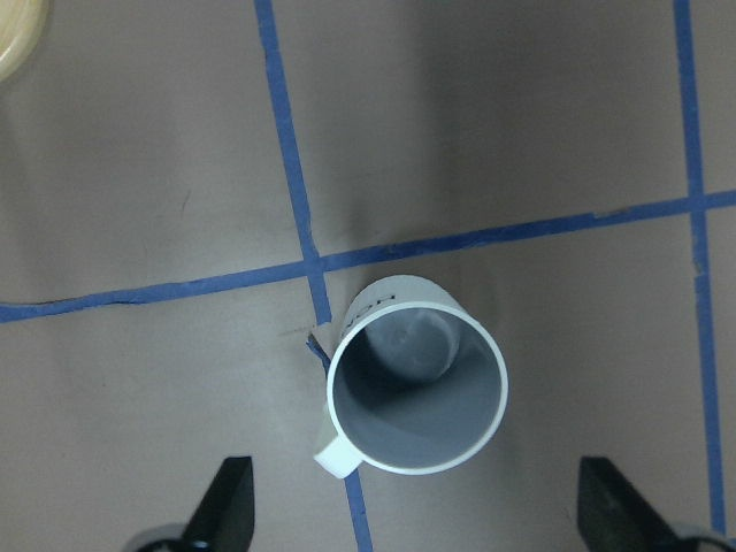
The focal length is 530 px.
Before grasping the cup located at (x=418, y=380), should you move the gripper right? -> yes
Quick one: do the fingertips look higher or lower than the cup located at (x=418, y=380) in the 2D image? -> lower
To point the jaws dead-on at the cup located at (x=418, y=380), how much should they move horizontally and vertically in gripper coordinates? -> right by 1.6 cm, down by 2.9 cm
